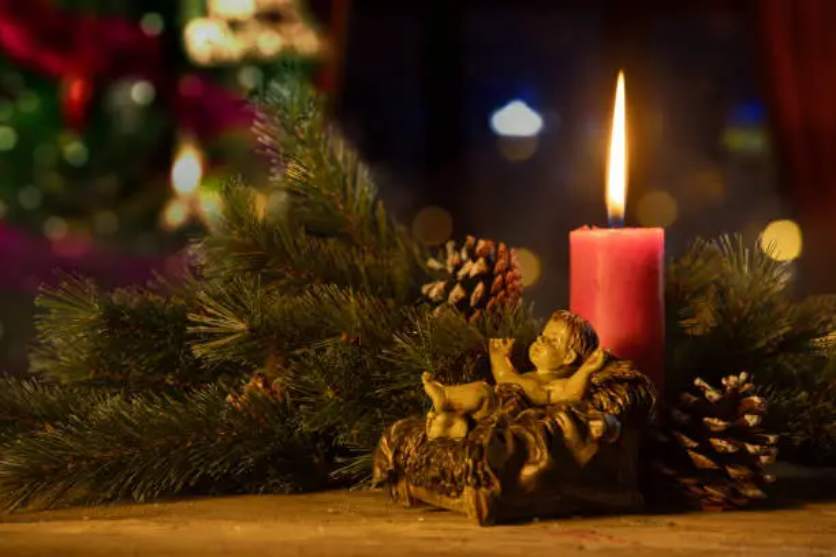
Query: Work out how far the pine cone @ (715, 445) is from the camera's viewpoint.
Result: 78.9 centimeters
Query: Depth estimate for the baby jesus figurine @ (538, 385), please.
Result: 77.6 centimeters
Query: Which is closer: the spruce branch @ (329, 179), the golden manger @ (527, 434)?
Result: the golden manger
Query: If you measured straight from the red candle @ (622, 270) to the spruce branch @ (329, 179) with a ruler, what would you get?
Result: 17.5 centimeters
